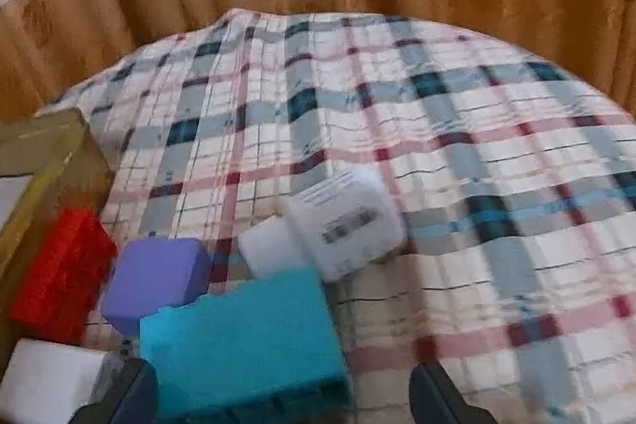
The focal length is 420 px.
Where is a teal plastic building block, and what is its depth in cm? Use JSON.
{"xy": [244, 358], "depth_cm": 12.2}
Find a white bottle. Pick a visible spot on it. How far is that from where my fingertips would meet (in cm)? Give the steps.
Where the fingertips would meet: pixel (284, 369), depth: about 12.9 cm
White bottle: pixel (343, 222), depth: about 14.3 cm
Ahead = object depth - fingertip depth = 14.3 - 12.9 = 1.4 cm
Right of the fingertips: about 2.0 cm
Down from the fingertips: about -4.7 cm
Distance = sqrt(ahead^2 + right^2 + down^2) = sqrt(1.4^2 + 2.0^2 + (-4.7)^2) = 5.3 cm
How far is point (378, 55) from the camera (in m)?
0.260
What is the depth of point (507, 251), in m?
0.152
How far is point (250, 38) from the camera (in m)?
0.305
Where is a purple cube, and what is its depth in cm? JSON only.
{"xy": [160, 272], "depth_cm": 16.7}
